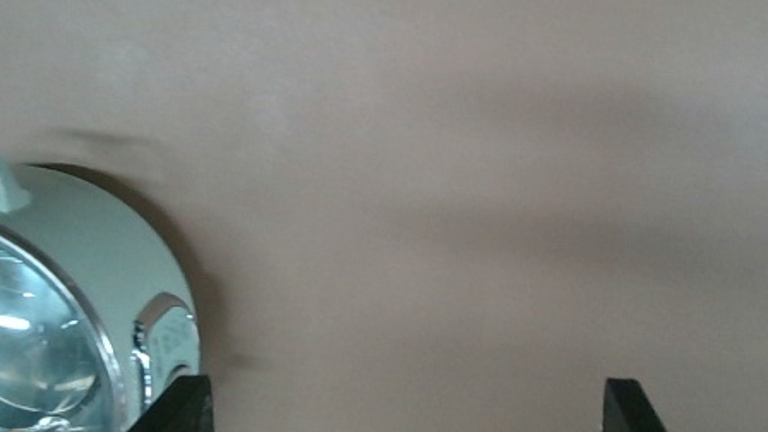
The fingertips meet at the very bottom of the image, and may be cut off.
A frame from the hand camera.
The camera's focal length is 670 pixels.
teleop check: sideways distance from claw to the cooker near (16, 311), in mm?
Left by 290 mm.

How far ahead, along the approach direction, is the cooker near (16, 311) from the gripper fingers, in mm?
286 mm.

